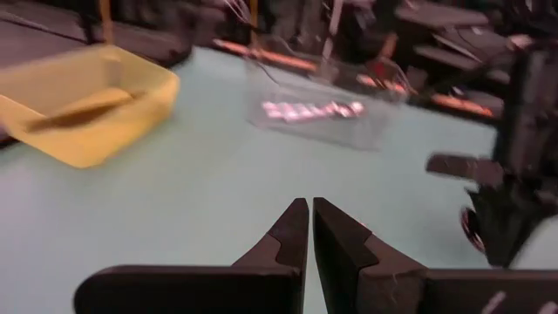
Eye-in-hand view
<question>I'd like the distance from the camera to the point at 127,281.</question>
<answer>3.5 cm.</answer>
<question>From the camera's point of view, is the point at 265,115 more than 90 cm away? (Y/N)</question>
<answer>N.</answer>
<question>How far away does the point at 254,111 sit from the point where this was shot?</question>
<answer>45.8 cm.</answer>
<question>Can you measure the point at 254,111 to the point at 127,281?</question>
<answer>43.4 cm.</answer>
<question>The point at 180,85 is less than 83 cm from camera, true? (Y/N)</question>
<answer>Y.</answer>
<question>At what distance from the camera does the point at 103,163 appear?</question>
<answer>33.7 cm.</answer>
